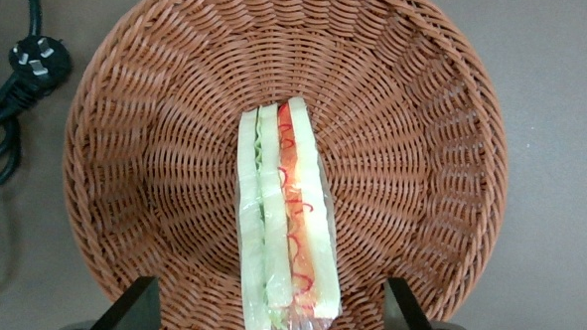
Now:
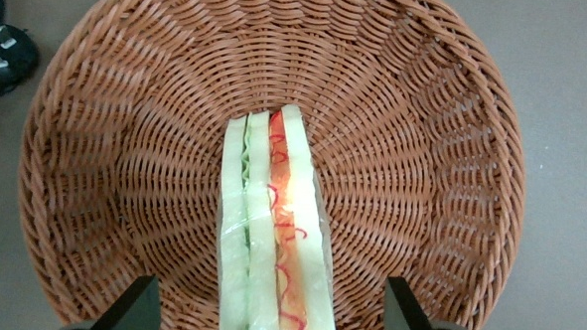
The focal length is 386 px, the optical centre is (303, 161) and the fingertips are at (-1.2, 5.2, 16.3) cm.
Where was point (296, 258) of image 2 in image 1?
[304, 227]
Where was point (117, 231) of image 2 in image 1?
[147, 215]
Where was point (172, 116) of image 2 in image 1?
[191, 111]
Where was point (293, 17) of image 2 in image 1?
[296, 18]
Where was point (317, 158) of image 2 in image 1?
[321, 144]
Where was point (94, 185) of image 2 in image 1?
[126, 175]
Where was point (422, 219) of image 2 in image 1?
[418, 196]
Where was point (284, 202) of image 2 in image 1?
[293, 181]
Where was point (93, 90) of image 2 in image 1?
[123, 91]
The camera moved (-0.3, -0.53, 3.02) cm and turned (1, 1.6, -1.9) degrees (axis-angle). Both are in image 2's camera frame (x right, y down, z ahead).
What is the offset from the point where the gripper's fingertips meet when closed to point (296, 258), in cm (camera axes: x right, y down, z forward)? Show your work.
Same point in image 1: (304, 227)
Lens distortion: small
With the camera's turn undone = (304, 227) rotated by (-1, -1.6, 1.9) degrees = (291, 234)
Parallax in y = 234 − 258 = -24 px
Pixels from centre = 234 − 161 = 73 px
Depth = (focal length × move down − pixels from centre × move ahead) ÷ parallax = (386 × (-0.53) − 73 × 3.02) ÷ (-24) = (-204.58 − 220.46) ÷ (-24) = -425.04 ÷ (-24) = 17.7 cm
Right of the camera = (x − centre x) × depth ÷ focal length = (296 − 303) × 17.7 ÷ 386 = -0.3 cm
Down from the camera = (y − centre y) × depth ÷ focal length = (258 − 161) × 17.7 ÷ 386 = 4.4 cm
From the fingertips = (right, down, depth) − fingertips = (-0.3, 4.4, 17.7) − (-1.2, 5.2, 16.3) = (0.9, -0.8, 1.4) cm
Between the fingers? maybe
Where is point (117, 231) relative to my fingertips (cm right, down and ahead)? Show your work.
Same point in image 1: (147, 215)
Lens distortion: small
With the camera's turn undone = (147, 215) rotated by (-1, -1.6, 1.9) degrees = (132, 217)
Parallax in x = 132 − 117 = 15 px
Pixels from centre = 132 − 303 = -171 px
Depth = (focal length × move right − pixels from centre × move ahead) ÷ parallax = (386 × (-0.3) − (-171) × 3.02) ÷ 15 = (-115.8 − (-516.42)) ÷ 15 = 400.62 ÷ 15 = 26.7 cm
Right of the camera = (x − centre x) × depth ÷ focal length = (117 − 303) × 26.7 ÷ 386 = -12.9 cm
Down from the camera = (y − centre y) × depth ÷ focal length = (231 − 161) × 26.7 ÷ 386 = 4.8 cm
From the fingertips = (right, down, depth) − fingertips = (-12.9, 4.8, 26.7) − (-1.2, 5.2, 16.3) = (-11.7, -0.4, 10.4) cm
Between the fingers? no
